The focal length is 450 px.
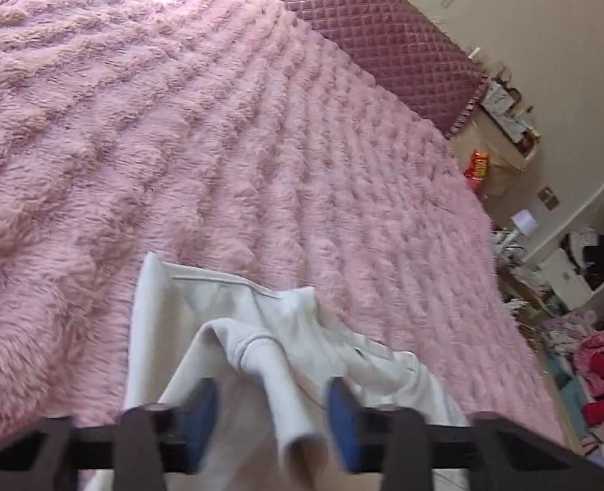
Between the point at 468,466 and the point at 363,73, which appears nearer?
the point at 468,466

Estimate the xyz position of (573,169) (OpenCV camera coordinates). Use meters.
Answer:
(1.587, -0.468, 2.254)

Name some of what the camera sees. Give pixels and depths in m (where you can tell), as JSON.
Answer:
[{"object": "purple quilted headboard", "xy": [354, 1], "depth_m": 1.605}, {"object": "white sweatshirt", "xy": [263, 361]}, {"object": "pink fluffy blanket", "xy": [21, 157], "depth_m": 0.332}]

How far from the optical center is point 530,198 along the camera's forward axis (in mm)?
2354

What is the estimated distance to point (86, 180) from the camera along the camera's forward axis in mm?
372

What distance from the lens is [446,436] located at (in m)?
0.087

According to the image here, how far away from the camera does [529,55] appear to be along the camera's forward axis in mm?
1914

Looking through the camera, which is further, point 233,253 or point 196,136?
point 196,136

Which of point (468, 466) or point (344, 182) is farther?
point (344, 182)

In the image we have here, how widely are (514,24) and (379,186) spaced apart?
1487 mm

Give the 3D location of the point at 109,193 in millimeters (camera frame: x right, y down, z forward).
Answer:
(-174, -49, 379)

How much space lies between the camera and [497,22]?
184.3 cm

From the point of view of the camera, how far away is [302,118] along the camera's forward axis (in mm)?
1038

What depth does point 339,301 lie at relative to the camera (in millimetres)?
518

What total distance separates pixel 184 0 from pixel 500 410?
1286 millimetres

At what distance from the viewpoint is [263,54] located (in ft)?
4.131

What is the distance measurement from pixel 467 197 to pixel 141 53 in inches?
46.32

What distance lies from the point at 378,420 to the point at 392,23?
73.47 inches
